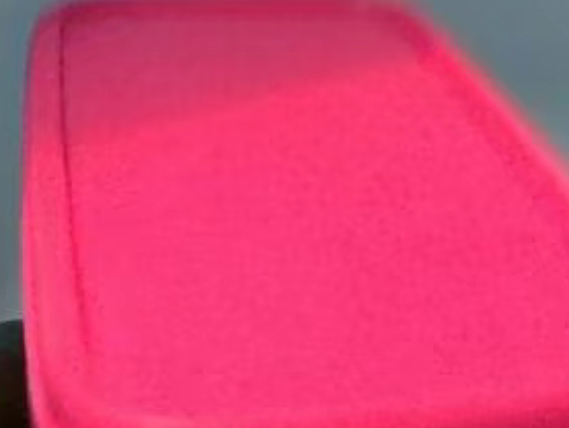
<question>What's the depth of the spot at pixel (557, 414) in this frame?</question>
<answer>67 millimetres.</answer>
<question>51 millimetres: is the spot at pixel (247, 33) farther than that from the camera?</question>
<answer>Yes.</answer>
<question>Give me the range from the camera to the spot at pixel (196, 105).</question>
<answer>100 millimetres.</answer>
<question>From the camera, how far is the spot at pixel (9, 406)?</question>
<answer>75 millimetres.</answer>
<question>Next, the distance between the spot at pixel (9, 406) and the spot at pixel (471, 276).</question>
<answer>45 millimetres.</answer>
